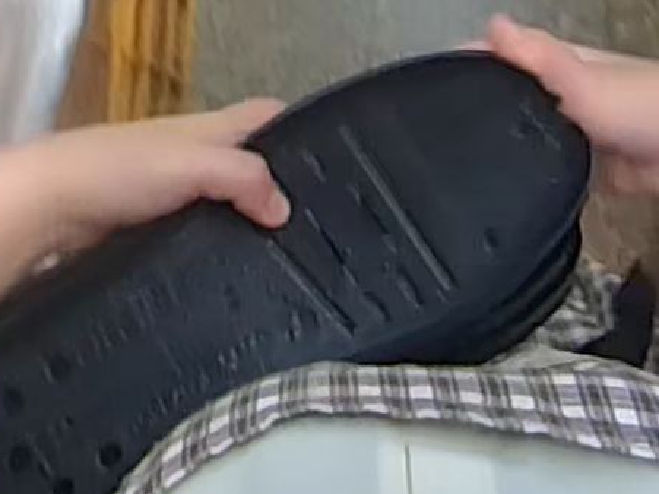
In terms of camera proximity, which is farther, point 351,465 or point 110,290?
point 110,290

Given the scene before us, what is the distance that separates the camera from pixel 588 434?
0.949ft

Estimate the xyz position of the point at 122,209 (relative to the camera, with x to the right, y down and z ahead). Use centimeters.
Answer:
(-8.3, -1.5, 41.1)

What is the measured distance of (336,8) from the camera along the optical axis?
1.424 m

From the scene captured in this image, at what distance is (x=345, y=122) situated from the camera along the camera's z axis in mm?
423

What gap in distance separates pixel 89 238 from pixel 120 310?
0.034 m

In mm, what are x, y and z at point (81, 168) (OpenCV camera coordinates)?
(-97, -31, 402)

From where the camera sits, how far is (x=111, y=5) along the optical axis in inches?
40.55

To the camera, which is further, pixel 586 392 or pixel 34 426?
pixel 34 426

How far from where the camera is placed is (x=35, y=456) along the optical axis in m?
0.431

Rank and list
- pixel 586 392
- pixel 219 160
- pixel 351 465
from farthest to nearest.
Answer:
pixel 219 160 → pixel 586 392 → pixel 351 465

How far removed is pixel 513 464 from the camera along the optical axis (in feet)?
0.948

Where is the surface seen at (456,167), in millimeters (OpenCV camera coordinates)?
(52, -32, 412)

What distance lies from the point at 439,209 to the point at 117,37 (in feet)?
2.368

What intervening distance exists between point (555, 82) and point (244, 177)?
5.10 inches

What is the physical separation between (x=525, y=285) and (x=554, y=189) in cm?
4.1

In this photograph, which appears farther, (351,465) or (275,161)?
(275,161)

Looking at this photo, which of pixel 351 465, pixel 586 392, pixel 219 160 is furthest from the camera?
pixel 219 160

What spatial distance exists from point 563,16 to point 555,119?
107.0 centimetres

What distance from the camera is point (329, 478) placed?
0.910ft

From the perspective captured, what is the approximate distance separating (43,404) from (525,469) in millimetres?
227

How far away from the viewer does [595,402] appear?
12.10 inches

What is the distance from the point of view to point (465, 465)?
28.8 centimetres
